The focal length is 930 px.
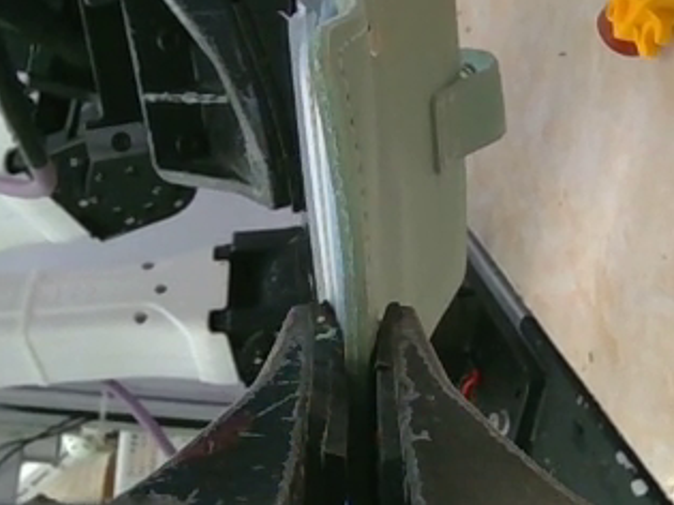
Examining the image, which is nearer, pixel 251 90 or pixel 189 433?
pixel 251 90

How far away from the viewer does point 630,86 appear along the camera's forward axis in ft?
1.353

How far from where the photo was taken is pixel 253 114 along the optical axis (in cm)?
21.4

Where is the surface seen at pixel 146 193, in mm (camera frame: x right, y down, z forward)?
(-79, -25, 393)

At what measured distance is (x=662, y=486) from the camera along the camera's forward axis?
1.178ft

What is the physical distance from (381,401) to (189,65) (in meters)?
0.181

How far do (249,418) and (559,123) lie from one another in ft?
1.364

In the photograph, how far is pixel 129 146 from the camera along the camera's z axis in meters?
0.282

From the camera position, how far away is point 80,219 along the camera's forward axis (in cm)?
41.0

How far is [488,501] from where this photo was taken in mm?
75

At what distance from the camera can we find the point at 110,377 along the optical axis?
52.2 centimetres

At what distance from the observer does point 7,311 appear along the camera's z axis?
0.507m

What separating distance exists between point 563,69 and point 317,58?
36.5cm

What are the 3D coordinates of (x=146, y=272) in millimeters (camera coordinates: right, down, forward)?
(-105, 11, 521)

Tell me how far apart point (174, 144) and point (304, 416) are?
186 mm

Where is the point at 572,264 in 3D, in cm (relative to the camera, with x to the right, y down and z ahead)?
(11.6, 0.6, 45.2)

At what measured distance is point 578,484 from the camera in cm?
42.0

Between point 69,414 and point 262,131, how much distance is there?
712 mm

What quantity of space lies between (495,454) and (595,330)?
353mm
